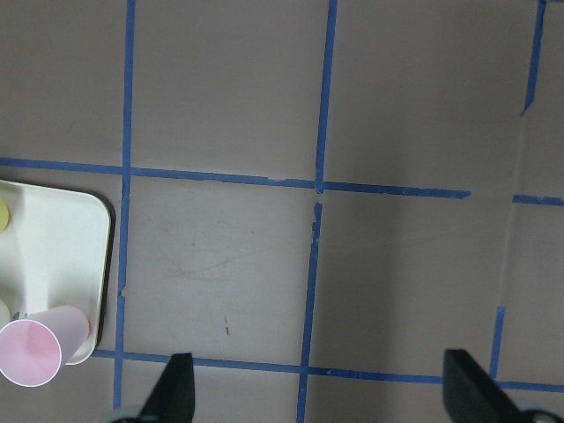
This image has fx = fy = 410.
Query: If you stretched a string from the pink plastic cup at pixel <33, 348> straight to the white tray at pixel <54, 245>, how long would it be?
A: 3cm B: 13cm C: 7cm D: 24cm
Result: B
